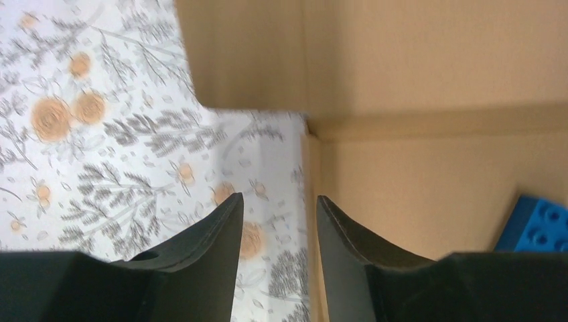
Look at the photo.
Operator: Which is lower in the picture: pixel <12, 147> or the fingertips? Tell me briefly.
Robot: The fingertips are lower in the picture.
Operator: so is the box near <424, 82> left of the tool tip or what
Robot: no
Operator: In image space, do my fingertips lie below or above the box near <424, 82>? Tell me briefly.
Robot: In the shot, the fingertips are below the box near <424, 82>.
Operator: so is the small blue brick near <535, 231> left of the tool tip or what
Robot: no
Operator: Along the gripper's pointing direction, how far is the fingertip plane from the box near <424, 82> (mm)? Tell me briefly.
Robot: The gripper's remaining advance to be level with the box near <424, 82> is 43 millimeters.
